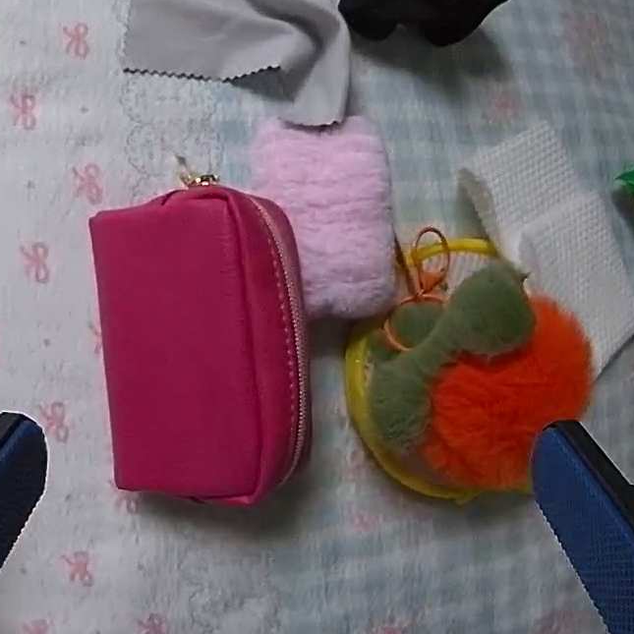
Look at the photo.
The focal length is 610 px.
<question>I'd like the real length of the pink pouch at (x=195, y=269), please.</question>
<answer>Based on the photo, the length of the pink pouch at (x=195, y=269) is estimated at 9.9 cm.</answer>
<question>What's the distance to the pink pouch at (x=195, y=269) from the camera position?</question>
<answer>The range from the camera to the pink pouch at (x=195, y=269) is 18.3 cm.</answer>
